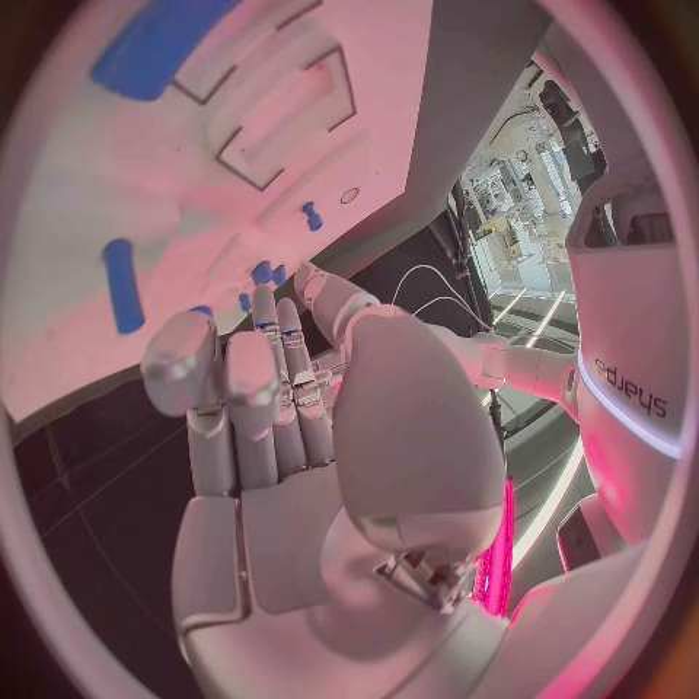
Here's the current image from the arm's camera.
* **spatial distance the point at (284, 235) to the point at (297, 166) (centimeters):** 8.1
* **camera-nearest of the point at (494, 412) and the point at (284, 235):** point at (284, 235)
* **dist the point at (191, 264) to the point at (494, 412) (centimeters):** 81.8
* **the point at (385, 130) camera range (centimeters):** 12.4
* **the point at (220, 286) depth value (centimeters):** 20.0
